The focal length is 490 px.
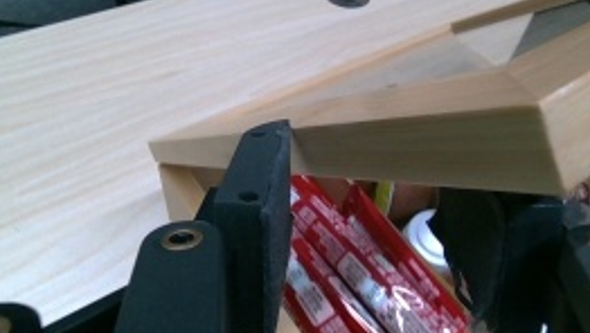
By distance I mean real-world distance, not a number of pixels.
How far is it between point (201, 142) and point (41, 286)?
0.493 feet

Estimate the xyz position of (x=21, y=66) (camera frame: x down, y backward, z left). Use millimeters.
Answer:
(-82, -407, 222)

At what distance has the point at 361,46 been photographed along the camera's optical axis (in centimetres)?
45.6

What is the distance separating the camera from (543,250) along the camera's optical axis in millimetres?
76

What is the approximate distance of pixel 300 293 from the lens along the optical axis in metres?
0.217

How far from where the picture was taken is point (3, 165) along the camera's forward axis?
1.120 ft

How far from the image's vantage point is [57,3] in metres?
1.505

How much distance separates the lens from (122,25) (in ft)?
1.476

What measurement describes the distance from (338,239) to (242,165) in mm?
153

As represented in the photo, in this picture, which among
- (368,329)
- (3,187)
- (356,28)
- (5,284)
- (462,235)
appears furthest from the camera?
(356,28)

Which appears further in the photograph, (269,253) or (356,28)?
(356,28)

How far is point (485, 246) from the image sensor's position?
8.3 centimetres

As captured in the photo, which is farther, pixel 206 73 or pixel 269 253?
pixel 206 73

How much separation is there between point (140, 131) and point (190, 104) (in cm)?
4.5

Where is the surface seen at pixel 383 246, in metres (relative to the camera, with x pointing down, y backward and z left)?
(0.038, -0.233, -0.043)

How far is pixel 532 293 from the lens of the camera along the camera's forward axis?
0.078 m

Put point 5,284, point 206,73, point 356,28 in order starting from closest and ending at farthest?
1. point 5,284
2. point 206,73
3. point 356,28

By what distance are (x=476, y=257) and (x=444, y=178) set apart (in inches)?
0.61

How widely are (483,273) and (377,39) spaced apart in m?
0.410

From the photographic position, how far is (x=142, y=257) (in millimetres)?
70

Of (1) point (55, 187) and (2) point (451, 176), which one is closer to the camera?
(2) point (451, 176)

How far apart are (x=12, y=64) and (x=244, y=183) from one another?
0.402m

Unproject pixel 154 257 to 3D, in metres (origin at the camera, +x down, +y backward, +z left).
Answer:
(0.013, -0.070, 0.019)
